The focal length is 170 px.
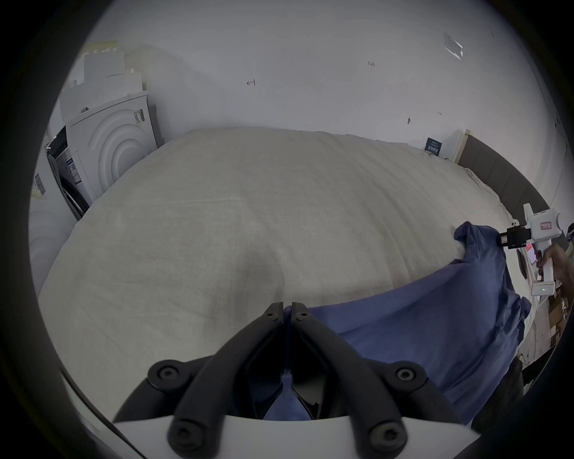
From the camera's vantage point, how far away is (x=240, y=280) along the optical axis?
20.4cm

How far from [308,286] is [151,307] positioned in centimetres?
21.3

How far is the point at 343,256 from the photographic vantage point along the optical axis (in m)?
0.237

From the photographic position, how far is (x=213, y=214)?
283 millimetres

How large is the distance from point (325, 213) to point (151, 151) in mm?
1028

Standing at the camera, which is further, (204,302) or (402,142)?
(402,142)

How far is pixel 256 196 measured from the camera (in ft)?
1.055

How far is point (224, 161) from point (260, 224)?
0.937 ft

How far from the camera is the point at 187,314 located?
16.5cm

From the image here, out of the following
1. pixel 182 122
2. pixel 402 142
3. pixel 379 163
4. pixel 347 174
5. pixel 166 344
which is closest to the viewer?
pixel 166 344

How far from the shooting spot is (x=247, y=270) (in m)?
0.214

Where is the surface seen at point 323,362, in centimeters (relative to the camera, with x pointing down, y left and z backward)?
(5.4, -1.5, -5.5)

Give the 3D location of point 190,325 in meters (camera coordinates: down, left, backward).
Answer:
(0.111, 0.113, -0.157)

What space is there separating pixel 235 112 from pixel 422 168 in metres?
0.987

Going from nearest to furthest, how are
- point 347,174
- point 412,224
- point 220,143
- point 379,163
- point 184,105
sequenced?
point 412,224 → point 347,174 → point 379,163 → point 220,143 → point 184,105

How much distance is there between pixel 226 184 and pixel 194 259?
196 millimetres

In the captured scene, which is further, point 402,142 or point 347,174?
point 402,142

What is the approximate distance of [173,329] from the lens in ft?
0.489

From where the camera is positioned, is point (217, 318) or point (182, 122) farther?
point (182, 122)

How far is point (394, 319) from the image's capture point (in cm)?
16.4

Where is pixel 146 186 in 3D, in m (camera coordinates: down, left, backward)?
(-0.119, 0.385, -0.349)

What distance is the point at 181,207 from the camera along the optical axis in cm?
29.4

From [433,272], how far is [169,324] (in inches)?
15.93
